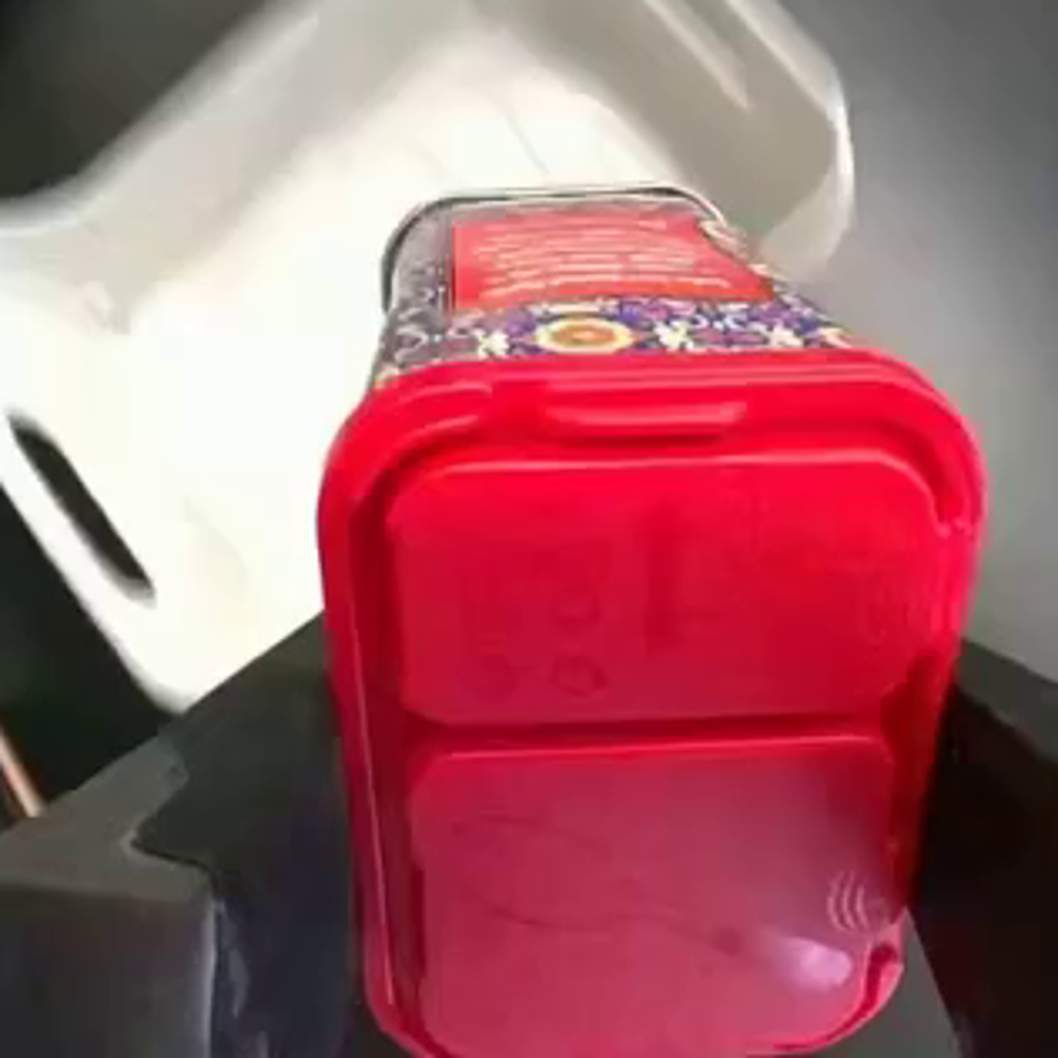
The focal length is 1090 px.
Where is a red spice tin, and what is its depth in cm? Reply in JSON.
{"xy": [651, 500], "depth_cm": 7.2}
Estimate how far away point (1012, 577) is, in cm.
28.6
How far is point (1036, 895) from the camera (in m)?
0.072
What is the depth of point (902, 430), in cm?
7.3
